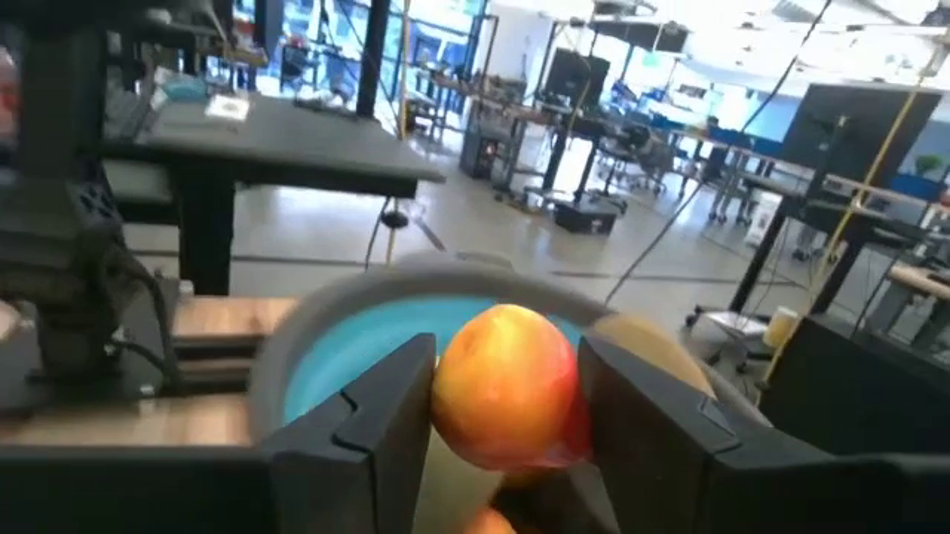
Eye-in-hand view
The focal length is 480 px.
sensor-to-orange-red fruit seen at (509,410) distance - 3.2 inches.
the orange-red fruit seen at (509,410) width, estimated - 1.0 inches.
